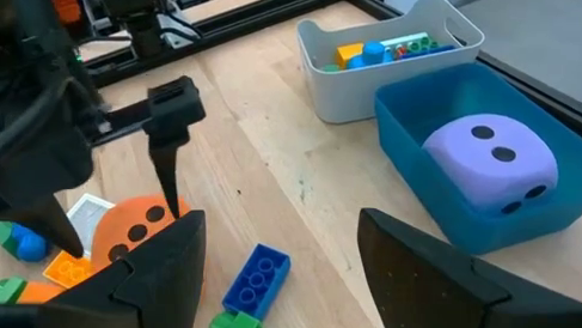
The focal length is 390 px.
Question: Are my finger tips less than 200 millimeters off from the purple die? (Y/N)
Answer: N

